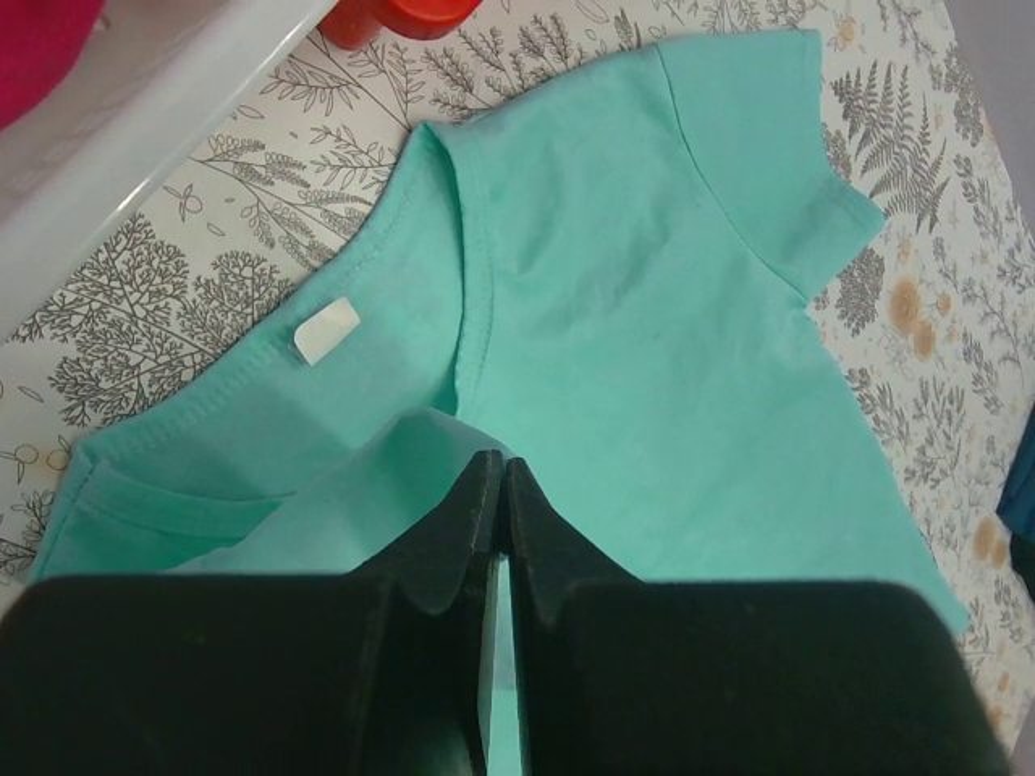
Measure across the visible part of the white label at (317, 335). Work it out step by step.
Physical span ≈ 2.7 cm
Endpoints: (299, 352), (351, 305)
Apparent span = √((351 − 299)² + (352 − 305)²) = 70 px
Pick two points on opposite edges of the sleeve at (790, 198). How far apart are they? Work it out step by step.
Physical span ≈ 15.1 cm
Endpoints: (733, 36), (822, 288)
Apparent span = √((822 − 733)² + (288 − 36)²) = 267 px
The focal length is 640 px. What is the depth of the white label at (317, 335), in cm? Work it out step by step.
Depth = focal length × physical span ÷ apparent span = 640 × 2.7 ÷ 70 = 24.7 cm
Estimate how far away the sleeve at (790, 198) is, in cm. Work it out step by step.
Depth = focal length × physical span ÷ apparent span = 640 × 15.1 ÷ 267 = 36.2 cm
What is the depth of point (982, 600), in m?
0.576
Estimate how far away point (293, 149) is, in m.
0.235
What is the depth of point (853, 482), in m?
0.446
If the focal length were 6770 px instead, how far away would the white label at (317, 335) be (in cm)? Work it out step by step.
Depth = focal length × physical span ÷ apparent span = 6770 × 2.7 ÷ 70 = 261.1 cm
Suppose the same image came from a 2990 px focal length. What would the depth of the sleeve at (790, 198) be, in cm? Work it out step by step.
Depth = focal length × physical span ÷ apparent span = 2990 × 15.1 ÷ 267 = 169.1 cm
